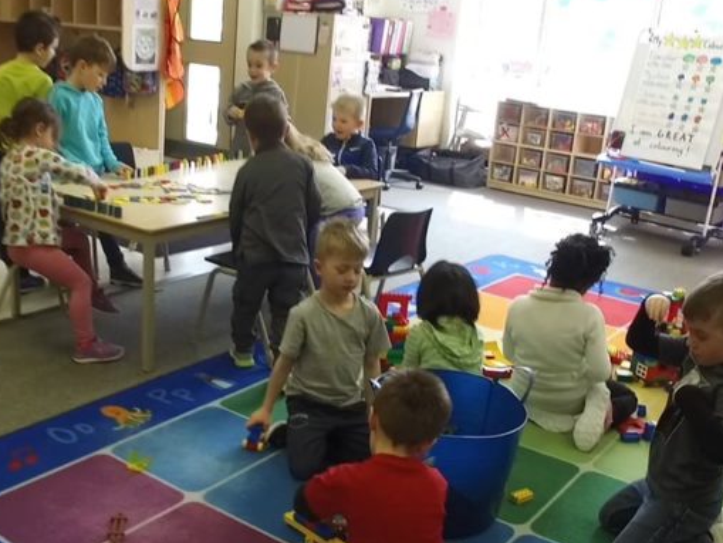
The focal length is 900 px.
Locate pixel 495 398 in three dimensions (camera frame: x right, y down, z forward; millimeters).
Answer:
(454, 437, 3092)

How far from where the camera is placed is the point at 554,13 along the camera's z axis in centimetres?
898

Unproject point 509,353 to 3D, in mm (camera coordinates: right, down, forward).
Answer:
(581, 327, 3592)

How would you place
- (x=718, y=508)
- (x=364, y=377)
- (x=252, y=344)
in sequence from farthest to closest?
1. (x=252, y=344)
2. (x=364, y=377)
3. (x=718, y=508)

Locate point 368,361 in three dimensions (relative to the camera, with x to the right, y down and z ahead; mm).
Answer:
(22, 316, 3120)

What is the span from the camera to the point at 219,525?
2.72m

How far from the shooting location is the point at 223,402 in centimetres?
361

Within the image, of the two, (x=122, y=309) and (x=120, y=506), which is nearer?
(x=120, y=506)

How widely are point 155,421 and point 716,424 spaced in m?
2.00

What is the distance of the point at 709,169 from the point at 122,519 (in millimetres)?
5648

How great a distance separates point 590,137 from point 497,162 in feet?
2.99

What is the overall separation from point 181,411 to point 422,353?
40.0 inches

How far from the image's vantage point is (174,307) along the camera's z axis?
15.4 ft

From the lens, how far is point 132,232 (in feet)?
11.9

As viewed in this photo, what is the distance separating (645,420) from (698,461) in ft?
4.49

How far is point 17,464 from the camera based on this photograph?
296 centimetres

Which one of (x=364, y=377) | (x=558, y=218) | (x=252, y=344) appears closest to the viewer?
(x=364, y=377)

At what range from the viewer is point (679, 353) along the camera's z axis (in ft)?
13.2

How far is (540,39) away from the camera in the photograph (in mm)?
9084

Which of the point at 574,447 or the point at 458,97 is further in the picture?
the point at 458,97

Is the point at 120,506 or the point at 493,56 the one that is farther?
the point at 493,56

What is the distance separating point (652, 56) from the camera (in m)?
7.32

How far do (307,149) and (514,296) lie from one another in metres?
1.71
